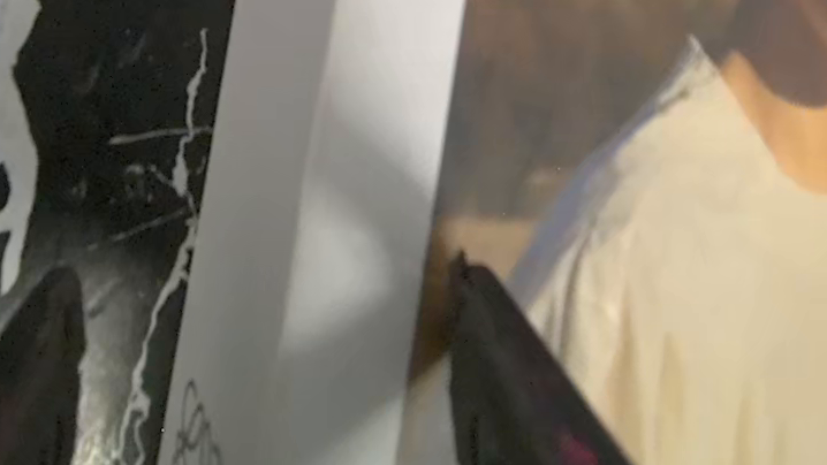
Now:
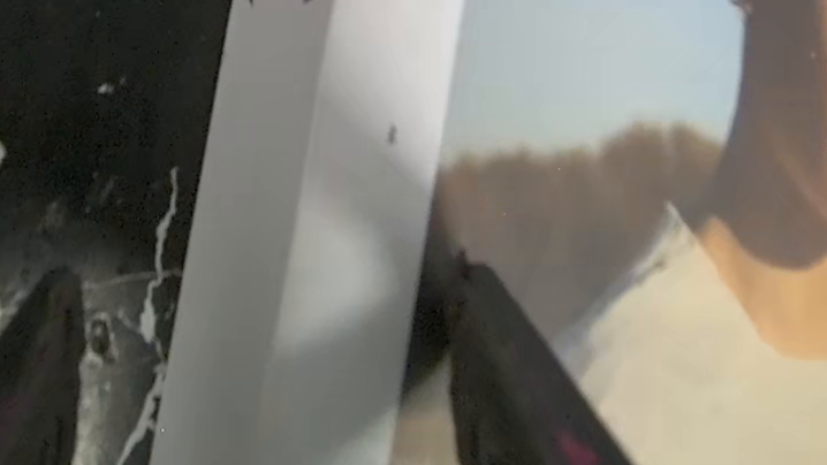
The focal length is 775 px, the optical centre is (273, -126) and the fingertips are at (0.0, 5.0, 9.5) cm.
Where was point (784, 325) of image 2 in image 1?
[803, 160]
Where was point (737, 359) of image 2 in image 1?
[758, 190]
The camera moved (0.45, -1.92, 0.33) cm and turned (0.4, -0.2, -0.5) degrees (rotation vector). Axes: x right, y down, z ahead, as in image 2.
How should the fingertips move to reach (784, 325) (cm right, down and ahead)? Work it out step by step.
Match in image 1: (803, 160)
Lens distortion: small
With the camera's turn undone = (803, 160) rotated by (-0.4, 0.2, 0.5) degrees = (806, 172)
Parallax in y = 172 - 325 = -153 px
Pixels from centre = 172 - (-126) = 298 px
Depth = (focal length * move down - pixels from centre * move ahead) / parallax = (775 * (-1.92) - 298 * 0.33) / (-153) = (-1488 - 98.34) / (-153) = -1586.34 / (-153) = 10.4 cm
Right of the camera ≈ 6.9 cm
Down from the camera ≈ 5.7 cm
From the fingertips = (right, down, depth) - fingertips = (6.9, 5.7, 10.4) - (0.0, 5.0, 9.5) = (6.9, 0.7, 0.9) cm
Between the fingers? no
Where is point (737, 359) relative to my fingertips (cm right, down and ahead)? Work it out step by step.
Match in image 1: (758, 190)
Lens distortion: small
With the camera's turn undone = (758, 190) rotated by (-0.4, 0.2, 0.5) degrees = (760, 201)
Parallax in y = 201 - 359 = -158 px
Pixels from centre = 201 - (-126) = 327 px
Depth = (focal length * move down - pixels from centre * move ahead) / parallax = (775 * (-1.92) - 327 * 0.33) / (-158) = (-1488 - 107.91) / (-158) = -1595.91 / (-158) = 10.1 cm
Right of the camera ≈ 6.1 cm
Down from the camera ≈ 5.9 cm
From the fingertips = (right, down, depth) - fingertips = (6.1, 5.9, 10.1) - (0.0, 5.0, 9.5) = (6.1, 0.9, 0.6) cm
Between the fingers? no
